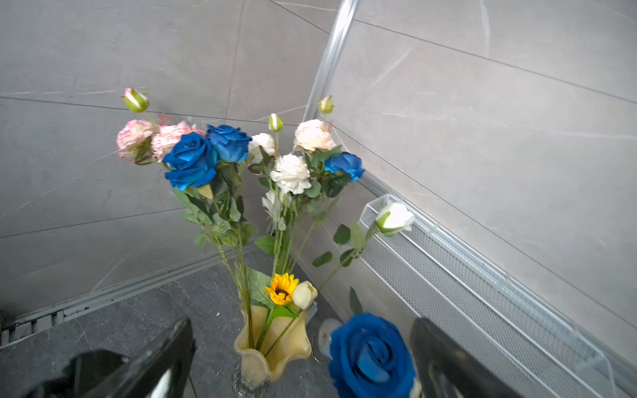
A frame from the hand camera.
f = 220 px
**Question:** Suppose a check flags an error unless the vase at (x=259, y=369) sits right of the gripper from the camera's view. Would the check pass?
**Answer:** no

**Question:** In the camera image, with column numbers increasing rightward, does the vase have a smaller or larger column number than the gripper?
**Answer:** smaller

